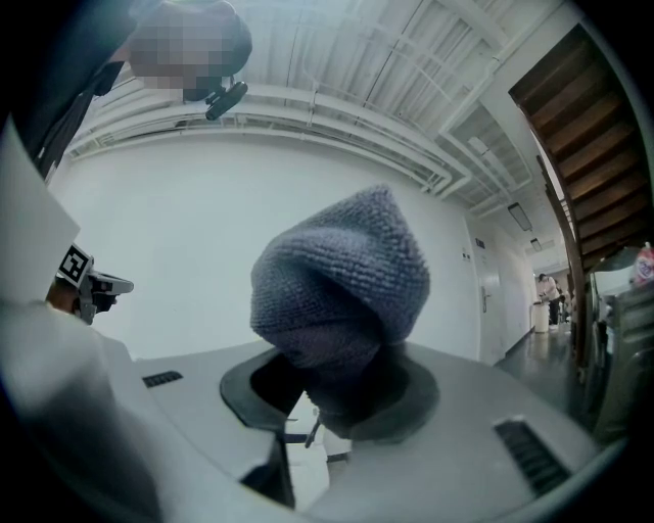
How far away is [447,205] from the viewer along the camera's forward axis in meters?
1.66

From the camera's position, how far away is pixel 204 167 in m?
0.94

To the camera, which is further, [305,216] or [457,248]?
[457,248]

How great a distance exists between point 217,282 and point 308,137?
1288mm

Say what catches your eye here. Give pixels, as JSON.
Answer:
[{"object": "wooden staircase", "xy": [587, 153]}, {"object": "distant person", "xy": [548, 290]}]

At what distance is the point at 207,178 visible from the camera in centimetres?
92.5

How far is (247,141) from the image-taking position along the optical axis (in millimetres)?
1120

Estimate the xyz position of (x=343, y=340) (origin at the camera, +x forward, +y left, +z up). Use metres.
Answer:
(0.068, -0.006, -0.039)

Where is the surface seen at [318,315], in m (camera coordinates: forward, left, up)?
(0.066, 0.006, -0.025)

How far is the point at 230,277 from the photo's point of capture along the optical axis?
2.640 feet

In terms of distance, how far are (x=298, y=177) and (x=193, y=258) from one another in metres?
0.96

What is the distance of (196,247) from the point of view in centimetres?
78.2

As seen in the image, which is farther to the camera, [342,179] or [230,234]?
[342,179]

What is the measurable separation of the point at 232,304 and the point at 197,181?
1000mm

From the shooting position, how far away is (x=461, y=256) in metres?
1.48

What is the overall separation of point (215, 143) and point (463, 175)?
2.54m

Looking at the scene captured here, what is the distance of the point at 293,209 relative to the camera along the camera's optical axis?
1.05 m

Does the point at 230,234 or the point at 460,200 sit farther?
the point at 460,200
